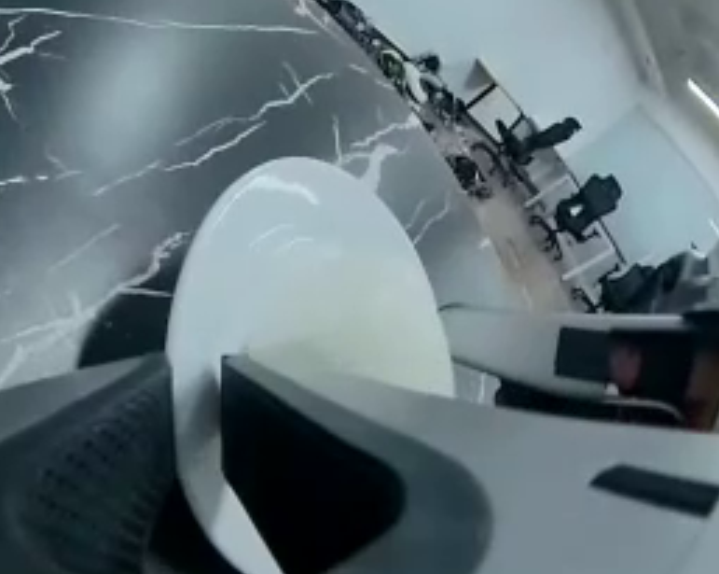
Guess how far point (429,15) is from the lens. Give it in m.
4.271
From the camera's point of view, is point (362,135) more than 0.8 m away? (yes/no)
No
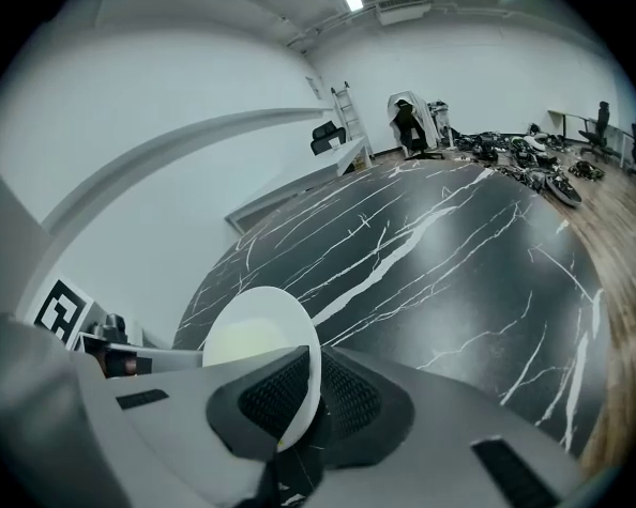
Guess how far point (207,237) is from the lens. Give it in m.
1.051
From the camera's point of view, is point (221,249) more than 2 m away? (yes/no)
No
